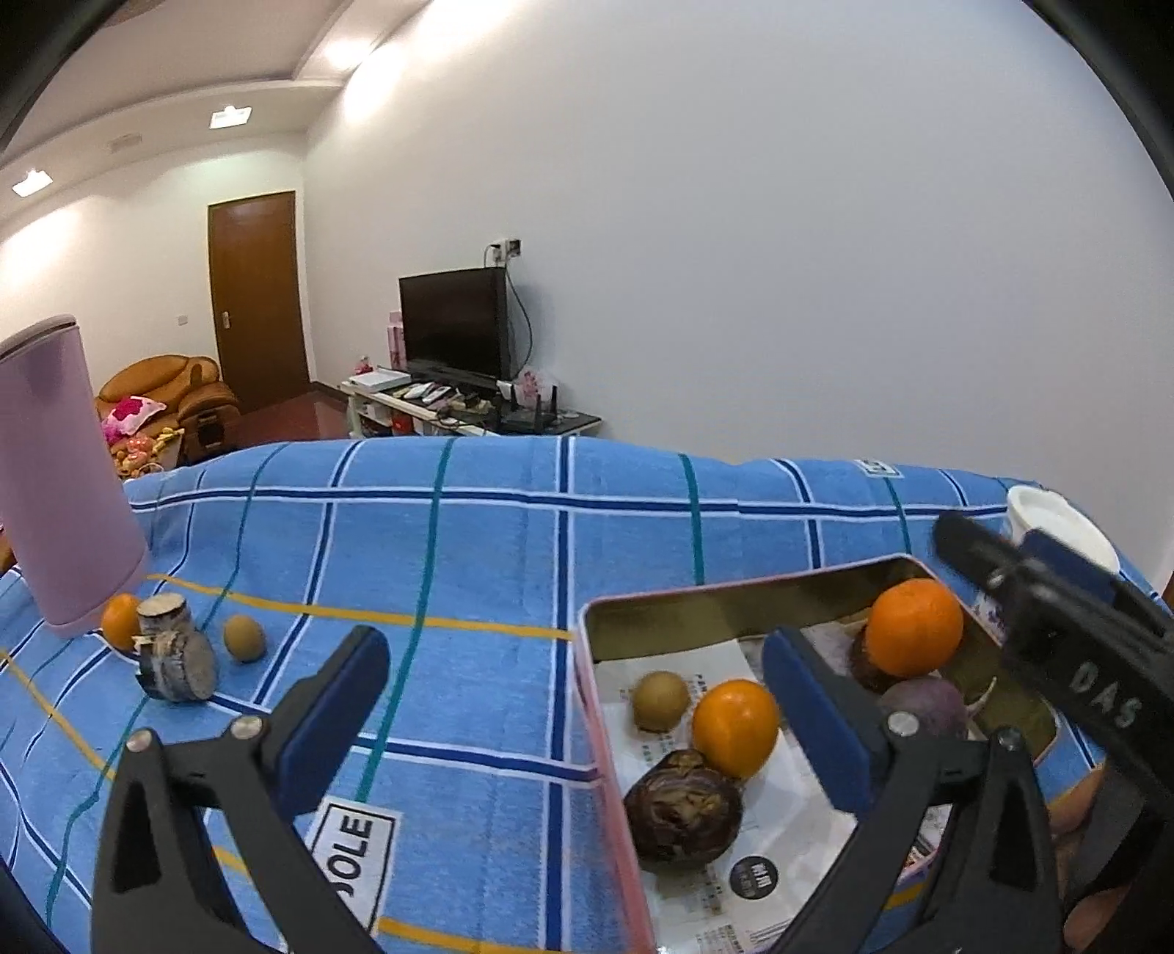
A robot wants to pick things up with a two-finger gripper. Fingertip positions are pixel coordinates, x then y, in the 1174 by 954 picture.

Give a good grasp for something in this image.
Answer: [[242, 679], [255, 614]]

